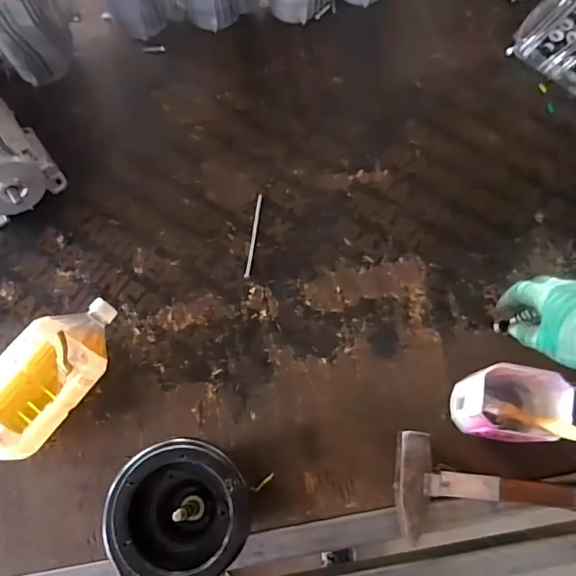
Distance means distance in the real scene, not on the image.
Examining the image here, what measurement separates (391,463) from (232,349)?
243 millimetres

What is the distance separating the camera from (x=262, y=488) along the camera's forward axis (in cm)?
52.9

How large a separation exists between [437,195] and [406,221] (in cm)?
6.1

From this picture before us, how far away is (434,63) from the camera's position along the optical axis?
28.67 inches

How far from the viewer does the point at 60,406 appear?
0.51 m

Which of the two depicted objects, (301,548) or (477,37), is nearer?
(301,548)

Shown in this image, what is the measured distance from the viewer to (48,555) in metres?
0.50

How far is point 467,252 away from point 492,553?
38.0 cm

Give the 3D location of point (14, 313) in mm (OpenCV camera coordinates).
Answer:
(-366, 35, 598)

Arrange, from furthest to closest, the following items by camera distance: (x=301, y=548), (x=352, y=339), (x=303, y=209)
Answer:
(x=303, y=209) > (x=352, y=339) > (x=301, y=548)

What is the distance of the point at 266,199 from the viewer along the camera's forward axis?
655 mm

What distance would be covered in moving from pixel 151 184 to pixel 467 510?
601 mm

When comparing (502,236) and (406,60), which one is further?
(406,60)

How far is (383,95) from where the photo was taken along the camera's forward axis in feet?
2.33

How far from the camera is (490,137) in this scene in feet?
2.30

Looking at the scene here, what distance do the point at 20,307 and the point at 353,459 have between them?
48.1 centimetres

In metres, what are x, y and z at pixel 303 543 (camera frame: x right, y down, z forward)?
(0.019, 0.304, 0.510)

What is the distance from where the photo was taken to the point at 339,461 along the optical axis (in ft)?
1.77

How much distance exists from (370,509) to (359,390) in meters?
0.14

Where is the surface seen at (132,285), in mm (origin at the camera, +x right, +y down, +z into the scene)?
(-211, -1, 612)

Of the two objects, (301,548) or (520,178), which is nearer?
(301,548)

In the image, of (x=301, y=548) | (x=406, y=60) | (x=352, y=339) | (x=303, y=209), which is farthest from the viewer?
(x=406, y=60)

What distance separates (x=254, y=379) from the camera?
22.57 inches
